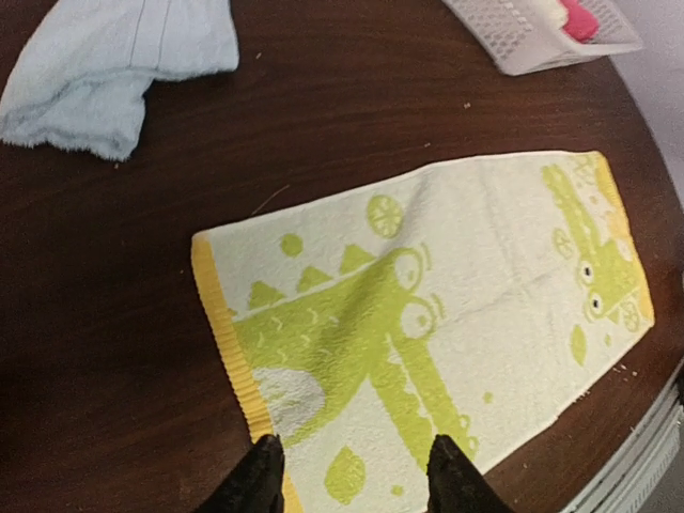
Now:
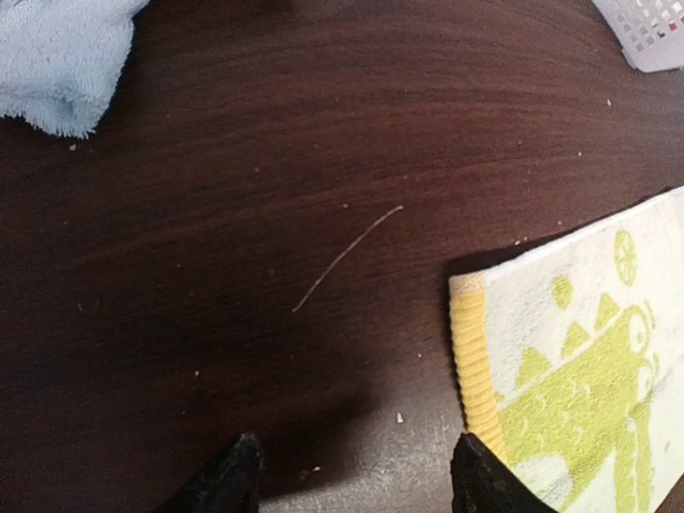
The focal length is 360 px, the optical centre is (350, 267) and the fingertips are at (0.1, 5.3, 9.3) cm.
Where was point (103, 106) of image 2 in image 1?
[133, 144]
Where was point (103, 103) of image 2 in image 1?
[133, 142]
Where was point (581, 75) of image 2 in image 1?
[441, 89]
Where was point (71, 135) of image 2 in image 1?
[116, 159]
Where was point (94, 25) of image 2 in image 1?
[126, 102]
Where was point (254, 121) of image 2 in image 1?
[209, 148]
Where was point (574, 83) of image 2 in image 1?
[432, 97]
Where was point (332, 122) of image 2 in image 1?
[251, 145]
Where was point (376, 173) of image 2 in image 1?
[275, 169]
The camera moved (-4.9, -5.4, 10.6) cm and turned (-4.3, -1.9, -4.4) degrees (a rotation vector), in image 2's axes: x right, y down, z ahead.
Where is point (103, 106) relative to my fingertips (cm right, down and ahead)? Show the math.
Same point in image 1: (133, 144)
Lens distortion: too large to triangulate
Depth ≈ 8.9 cm
Right of the camera ≈ -7.9 cm
Down from the camera ≈ -5.2 cm
Offset = (right, down, depth) - fingertips = (-7.9, -5.2, 8.9) - (0.1, 5.3, 9.3) = (-8.0, -10.5, -0.4) cm
Would closing now pinch that exact spot? no
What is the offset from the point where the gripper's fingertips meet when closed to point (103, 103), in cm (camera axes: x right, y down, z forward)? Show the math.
Same point in image 1: (133, 142)
Lens distortion: too large to triangulate
Depth ≈ 8.8 cm
Right of the camera ≈ -7.9 cm
Down from the camera ≈ -5.2 cm
Offset = (right, down, depth) - fingertips = (-7.9, -5.2, 8.8) - (0.1, 5.3, 9.3) = (-8.0, -10.5, -0.5) cm
Would closing now pinch that exact spot? no
